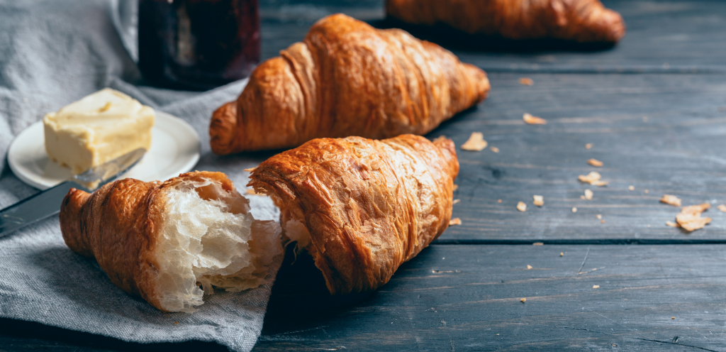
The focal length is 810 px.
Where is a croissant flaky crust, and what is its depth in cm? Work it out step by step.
Pixel: (346, 89)
Edge pixels: (213, 115), (483, 71)
Apparent span = √((483 - 213)² + (115 - 71)²) = 274 px
Physical span ≈ 14.9 cm
Distance from the camera = focal length · physical span / apparent span = 810 · 14.9 / 274 = 44.0 cm
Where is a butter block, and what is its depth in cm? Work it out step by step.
Pixel: (98, 130)
Edge pixels: (46, 145), (154, 114)
Apparent span = √((154 - 46)² + (145 - 114)²) = 112 px
Physical span ≈ 5.7 cm
Distance from the camera = focal length · physical span / apparent span = 810 · 5.7 / 112 = 41.2 cm
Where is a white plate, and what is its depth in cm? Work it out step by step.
Pixel: (149, 168)
Edge pixels: (7, 160), (199, 147)
Apparent span = √((199 - 7)² + (160 - 147)²) = 192 px
Physical span ≈ 10.0 cm
Distance from the camera = focal length · physical span / apparent span = 810 · 10.0 / 192 = 42.2 cm
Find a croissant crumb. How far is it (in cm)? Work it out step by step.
Pixel: (171, 237)
Edge pixels: (62, 222), (280, 253)
Apparent span = √((280 - 62)² + (253 - 222)²) = 220 px
Physical span ≈ 9.0 cm
Distance from the camera = focal length · physical span / apparent span = 810 · 9.0 / 220 = 33.1 cm
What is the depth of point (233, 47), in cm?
48.5
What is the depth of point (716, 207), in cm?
41.3
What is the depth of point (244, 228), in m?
0.34
